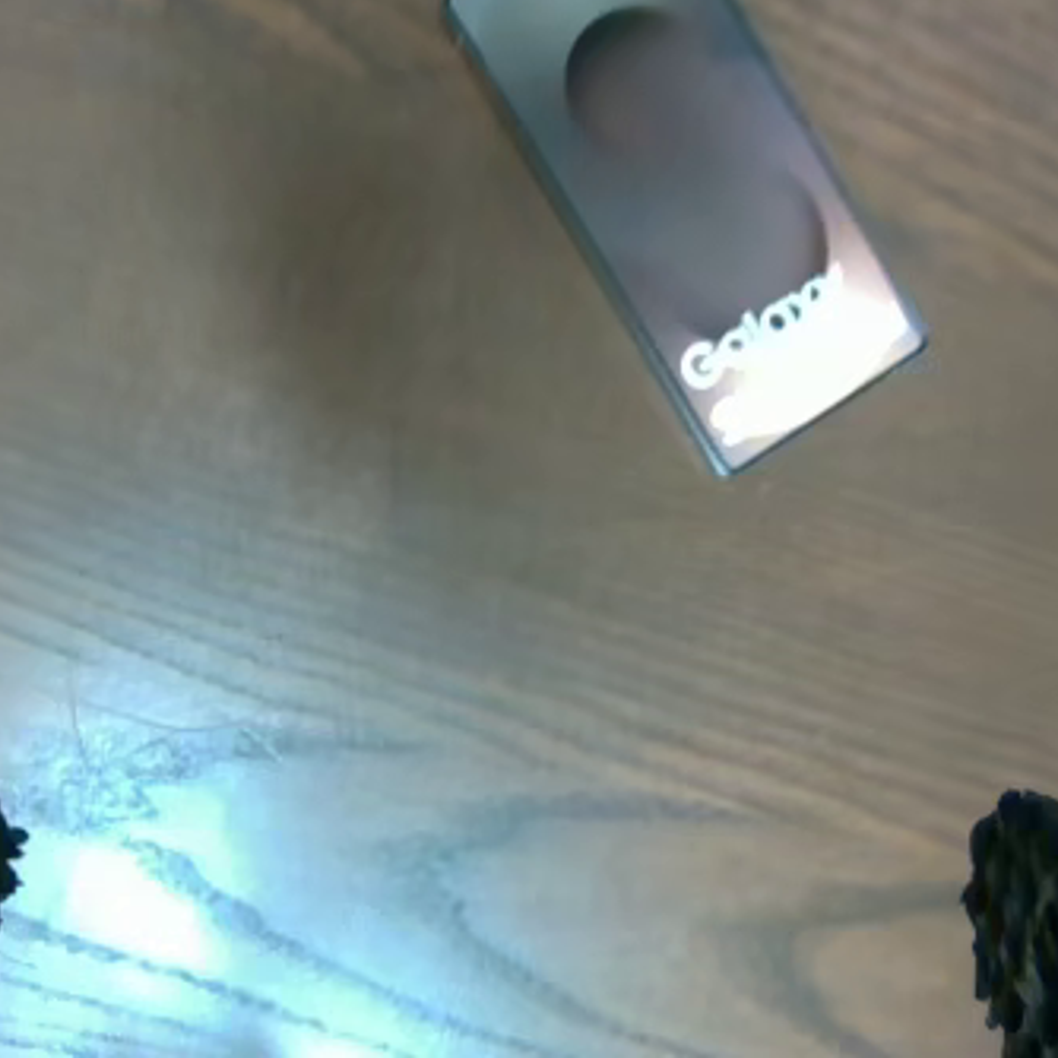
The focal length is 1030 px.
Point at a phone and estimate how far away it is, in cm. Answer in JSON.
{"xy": [679, 156], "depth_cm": 29.9}
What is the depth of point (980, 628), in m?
0.325
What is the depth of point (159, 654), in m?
0.283
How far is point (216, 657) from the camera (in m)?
0.285
